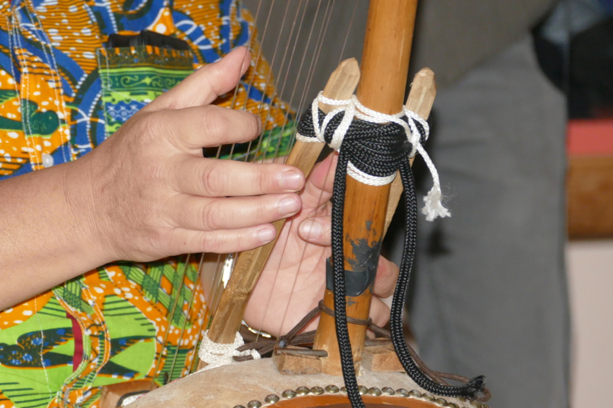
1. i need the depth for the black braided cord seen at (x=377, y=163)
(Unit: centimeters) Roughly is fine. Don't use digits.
seventy-five centimetres
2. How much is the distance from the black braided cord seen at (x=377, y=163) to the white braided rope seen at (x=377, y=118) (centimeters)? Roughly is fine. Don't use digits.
three centimetres
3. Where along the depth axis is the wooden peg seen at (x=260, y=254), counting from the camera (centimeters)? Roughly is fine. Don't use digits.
eighty-five centimetres
